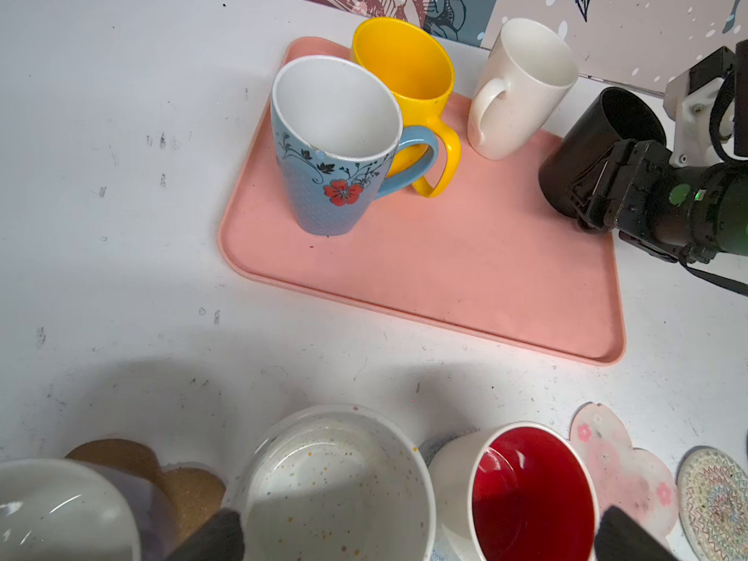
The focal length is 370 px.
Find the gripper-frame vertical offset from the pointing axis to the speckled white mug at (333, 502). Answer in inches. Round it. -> Down by 5 inches.
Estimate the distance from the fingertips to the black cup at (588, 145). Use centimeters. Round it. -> 37 centimeters.
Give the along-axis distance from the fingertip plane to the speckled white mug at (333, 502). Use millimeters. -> 98 millimeters.
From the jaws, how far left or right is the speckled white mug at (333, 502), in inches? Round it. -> Left by 2 inches.
